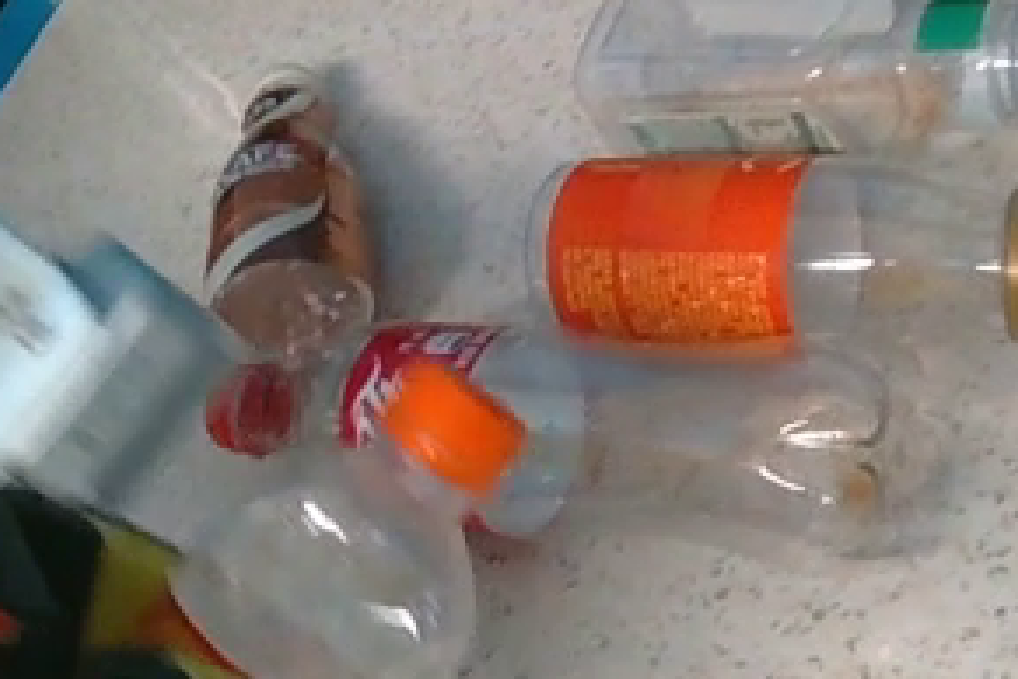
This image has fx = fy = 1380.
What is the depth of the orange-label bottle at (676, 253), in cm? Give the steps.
Physical span ~ 5.2 cm
Endpoints: (676, 159), (676, 341)
Apparent span = 341 - 159 = 182 px
Distance = focal length * physical span / apparent span = 1380 * 5.2 / 182 = 39.4 cm
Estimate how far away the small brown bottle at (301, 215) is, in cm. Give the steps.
Physical span ~ 5.2 cm
Endpoints: (215, 215), (362, 215)
Apparent span = 362 - 215 = 147 px
Distance = focal length * physical span / apparent span = 1380 * 5.2 / 147 = 48.8 cm
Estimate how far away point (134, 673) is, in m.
0.235
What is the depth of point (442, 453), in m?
0.283
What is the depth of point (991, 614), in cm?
33.5
